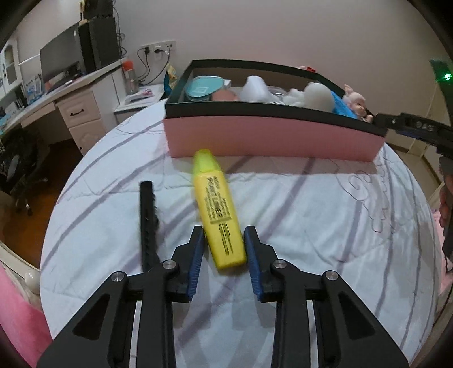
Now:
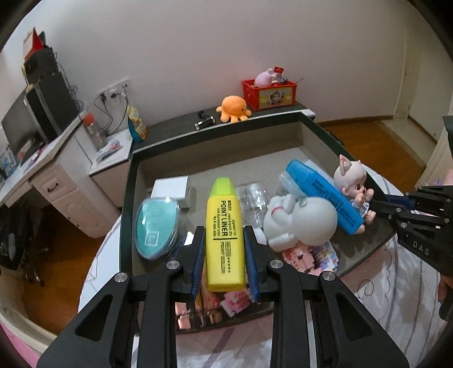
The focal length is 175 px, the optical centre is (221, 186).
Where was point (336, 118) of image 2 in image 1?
hidden
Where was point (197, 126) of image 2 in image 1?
hidden
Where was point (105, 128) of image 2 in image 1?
[140, 77]
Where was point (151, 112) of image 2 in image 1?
hidden
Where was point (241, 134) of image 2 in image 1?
[273, 71]
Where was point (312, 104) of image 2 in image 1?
hidden
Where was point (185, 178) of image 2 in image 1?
[228, 80]
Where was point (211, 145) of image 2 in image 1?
[250, 71]
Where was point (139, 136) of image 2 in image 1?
[171, 91]
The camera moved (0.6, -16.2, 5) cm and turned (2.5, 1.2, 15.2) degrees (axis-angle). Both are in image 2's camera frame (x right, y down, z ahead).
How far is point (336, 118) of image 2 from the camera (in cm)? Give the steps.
In image 1: hidden, so can't triangulate
Depth ≈ 150.1 cm
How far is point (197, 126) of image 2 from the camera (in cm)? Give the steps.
In image 1: hidden, so can't triangulate
Depth ≈ 92.5 cm
